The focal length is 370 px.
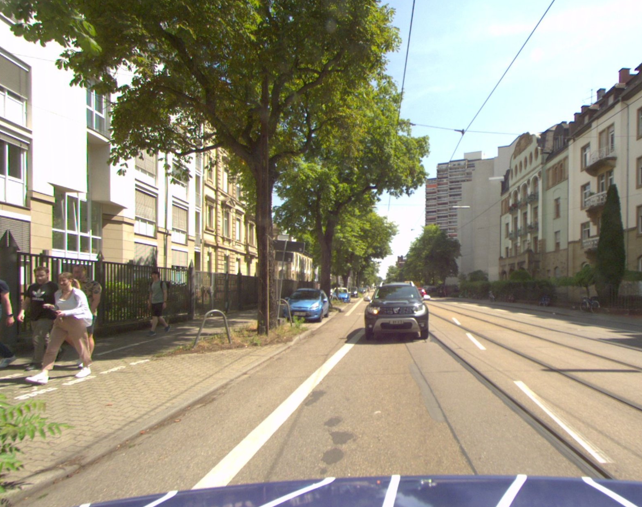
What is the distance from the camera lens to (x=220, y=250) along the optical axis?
33.6m

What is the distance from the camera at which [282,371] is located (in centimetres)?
758

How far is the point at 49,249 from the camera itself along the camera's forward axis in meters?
17.6

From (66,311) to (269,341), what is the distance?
496cm

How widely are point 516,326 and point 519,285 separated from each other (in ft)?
72.1

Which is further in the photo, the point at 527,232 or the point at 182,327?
the point at 527,232

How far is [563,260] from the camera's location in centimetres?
3318

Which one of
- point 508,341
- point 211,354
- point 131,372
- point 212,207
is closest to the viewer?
point 131,372

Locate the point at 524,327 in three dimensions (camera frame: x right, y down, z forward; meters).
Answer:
(8.00, 2.86, 13.13)

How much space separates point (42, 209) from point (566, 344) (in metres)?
19.8

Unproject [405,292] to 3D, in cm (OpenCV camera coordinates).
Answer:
(265, 119, 1114)

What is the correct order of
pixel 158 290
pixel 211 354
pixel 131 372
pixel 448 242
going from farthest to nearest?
pixel 448 242, pixel 158 290, pixel 211 354, pixel 131 372

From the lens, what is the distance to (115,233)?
2178cm

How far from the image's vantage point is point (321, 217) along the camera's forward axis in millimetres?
22135

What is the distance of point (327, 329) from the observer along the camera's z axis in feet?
49.2

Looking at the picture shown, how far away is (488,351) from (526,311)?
17251 millimetres

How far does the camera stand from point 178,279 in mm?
15166

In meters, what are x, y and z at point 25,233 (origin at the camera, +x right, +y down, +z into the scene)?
(-10.79, -0.60, 16.79)

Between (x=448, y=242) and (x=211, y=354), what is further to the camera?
(x=448, y=242)

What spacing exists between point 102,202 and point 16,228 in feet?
13.9

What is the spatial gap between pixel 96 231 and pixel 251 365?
1665 centimetres

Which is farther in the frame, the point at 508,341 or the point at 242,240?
the point at 242,240

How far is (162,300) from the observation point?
11492 millimetres
